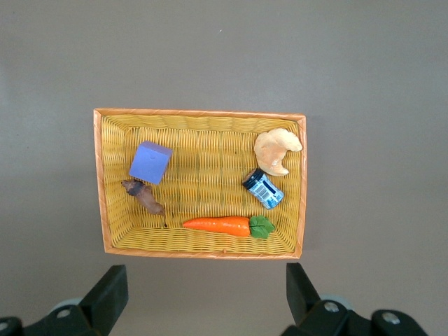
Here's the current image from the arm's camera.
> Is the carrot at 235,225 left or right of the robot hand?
Right
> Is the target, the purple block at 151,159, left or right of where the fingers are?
Left
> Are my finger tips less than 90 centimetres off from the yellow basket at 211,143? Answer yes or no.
Yes
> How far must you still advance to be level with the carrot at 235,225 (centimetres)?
~39.0 centimetres
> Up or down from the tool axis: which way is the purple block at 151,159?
Up
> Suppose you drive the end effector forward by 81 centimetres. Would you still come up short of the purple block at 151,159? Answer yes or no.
No
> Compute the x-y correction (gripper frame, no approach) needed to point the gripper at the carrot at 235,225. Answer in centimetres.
Right 3.5 centimetres / down 10.4 centimetres
